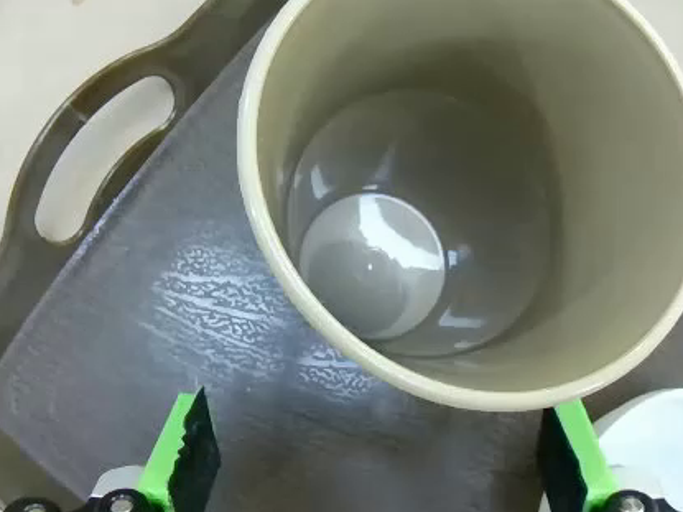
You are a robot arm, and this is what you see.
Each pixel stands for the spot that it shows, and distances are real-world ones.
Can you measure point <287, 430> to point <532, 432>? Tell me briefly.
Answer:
roughly 108 millimeters
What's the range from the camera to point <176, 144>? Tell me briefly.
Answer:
254 millimeters.
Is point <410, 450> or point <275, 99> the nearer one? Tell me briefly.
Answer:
Point <275, 99>, I think.
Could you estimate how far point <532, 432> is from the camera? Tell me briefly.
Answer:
Depth: 250 millimeters.
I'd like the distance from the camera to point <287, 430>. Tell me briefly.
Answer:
Looks like 242 millimeters.
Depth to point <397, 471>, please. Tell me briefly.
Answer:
It's about 243 millimeters away.
